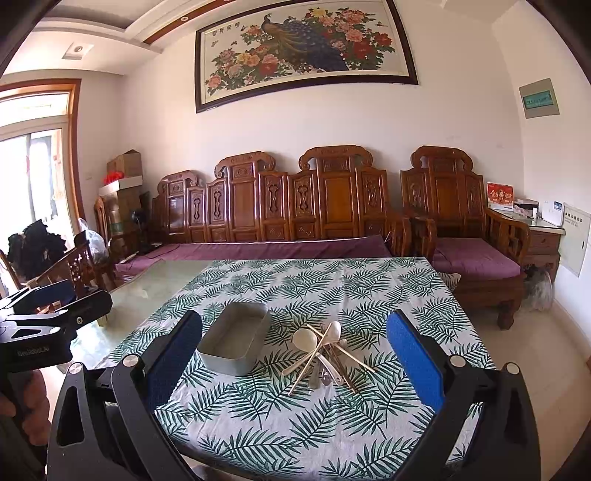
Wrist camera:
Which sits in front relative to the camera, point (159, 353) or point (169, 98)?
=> Point (159, 353)
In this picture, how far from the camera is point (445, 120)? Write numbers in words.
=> Four feet
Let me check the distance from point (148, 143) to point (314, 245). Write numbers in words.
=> Six feet
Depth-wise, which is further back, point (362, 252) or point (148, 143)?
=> Point (148, 143)
